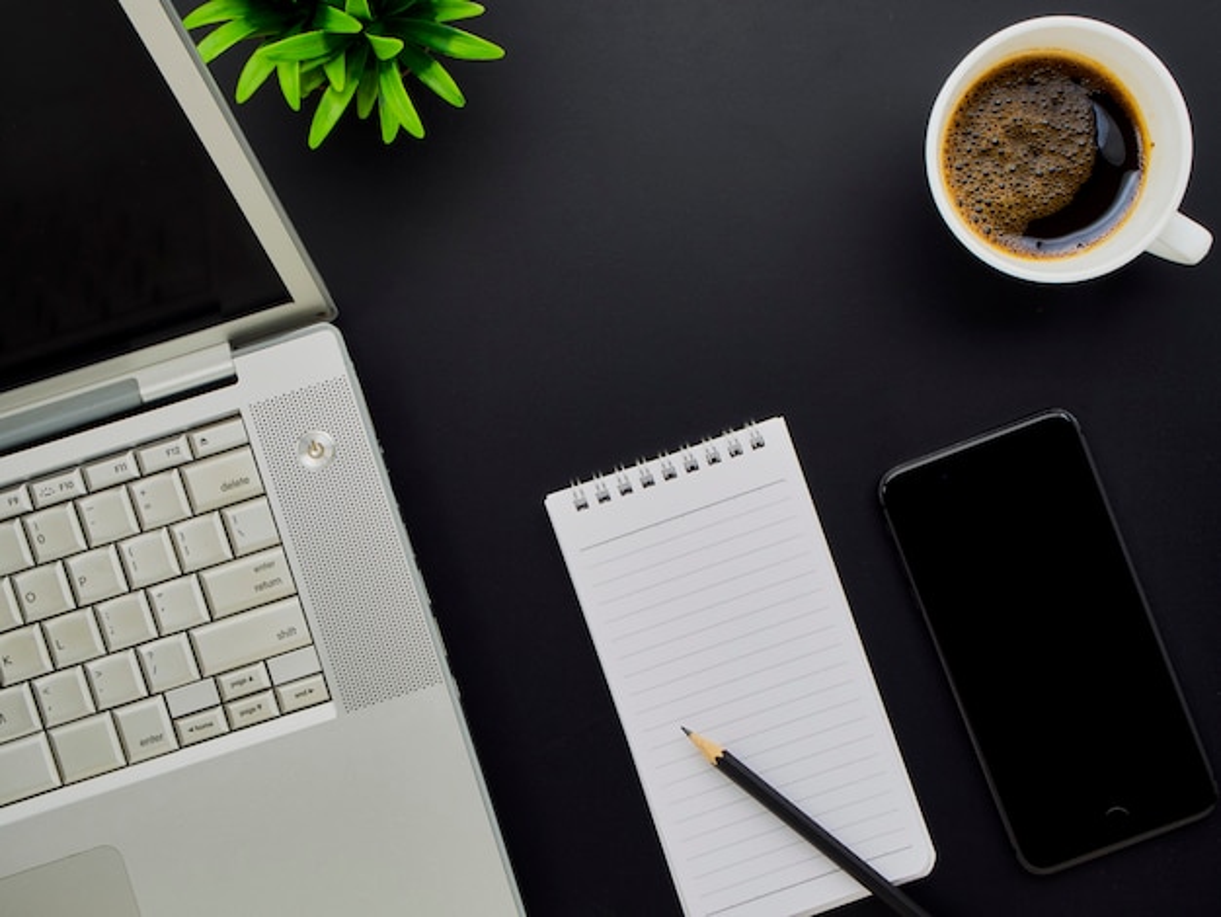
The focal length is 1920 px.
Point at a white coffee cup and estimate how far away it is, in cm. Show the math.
Location: (1157, 153)
Edges: (993, 36), (1179, 262)
Span in the image = sqrt((1179 - 993)^2 + (262 - 36)^2) = 293 px
Actual span ≈ 9.8 cm
Depth = focal length * actual span / span in the image = 1920 * 9.8 / 293 = 64.2 cm
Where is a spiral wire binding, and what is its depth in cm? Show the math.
Location: (666, 467)
Edges: (572, 500), (761, 434)
Span in the image = sqrt((761 - 572)^2 + (500 - 434)^2) = 200 px
Actual span ≈ 7.2 cm
Depth = focal length * actual span / span in the image = 1920 * 7.2 / 200 = 69.1 cm
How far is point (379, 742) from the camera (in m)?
0.658
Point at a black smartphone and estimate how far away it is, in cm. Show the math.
Location: (1048, 640)
Edges: (970, 441), (1126, 843)
Span in the image = sqrt((1126 - 970)^2 + (843 - 441)^2) = 431 px
Actual span ≈ 15.6 cm
Depth = focal length * actual span / span in the image = 1920 * 15.6 / 431 = 69.5 cm
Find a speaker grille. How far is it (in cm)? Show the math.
Location: (348, 547)
Edges: (297, 391), (394, 695)
Span in the image = sqrt((394 - 297)^2 + (695 - 391)^2) = 319 px
Actual span ≈ 10.9 cm
Depth = focal length * actual span / span in the image = 1920 * 10.9 / 319 = 65.6 cm
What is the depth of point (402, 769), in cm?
66.0
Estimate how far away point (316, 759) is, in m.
0.657
